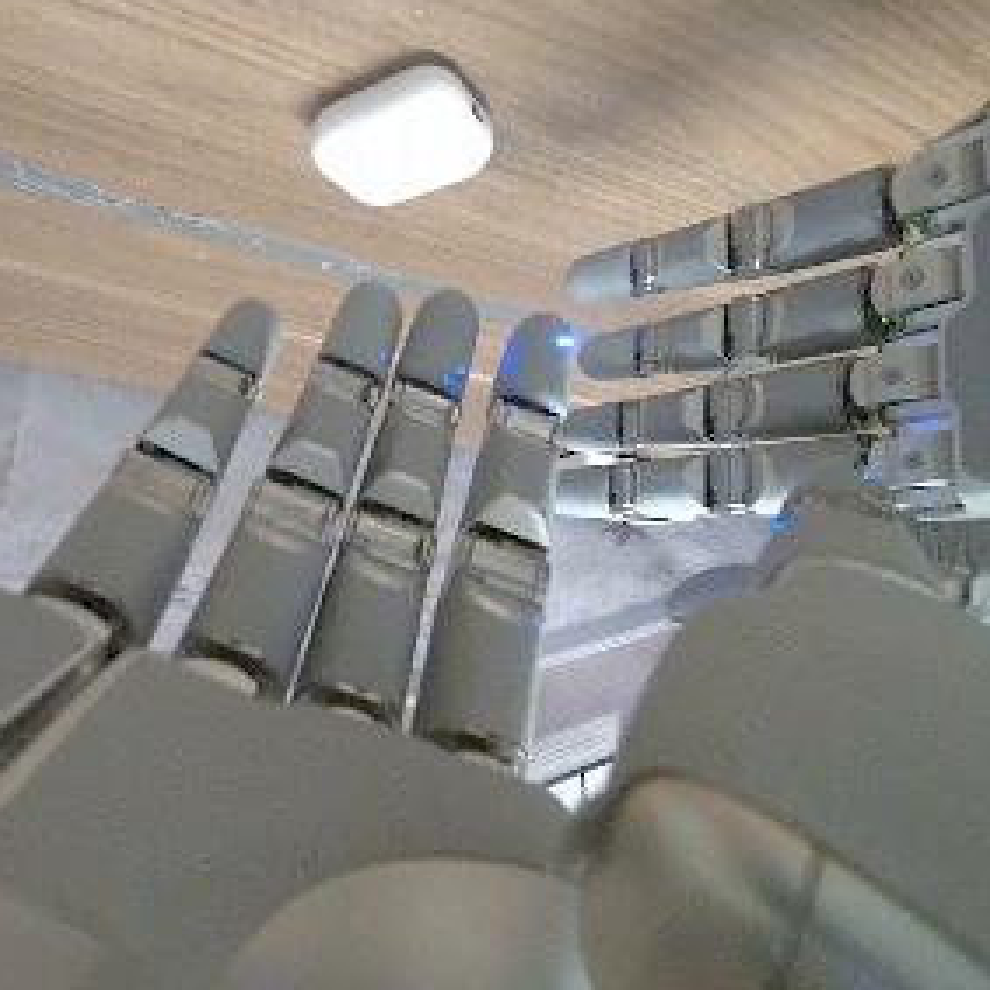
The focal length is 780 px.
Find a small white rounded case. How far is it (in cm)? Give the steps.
Position in the image: (404, 131)
Opposite edges: (313, 167), (485, 98)
Span in pixels = sqrt((485 - 313)^2 + (167 - 98)^2) = 185 px
Physical span ≈ 6.1 cm
Distance = focal length * physical span / span in pixels = 780 * 6.1 / 185 = 25.7 cm
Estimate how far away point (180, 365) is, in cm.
53.9
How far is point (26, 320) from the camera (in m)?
0.470
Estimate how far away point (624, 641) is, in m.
0.773
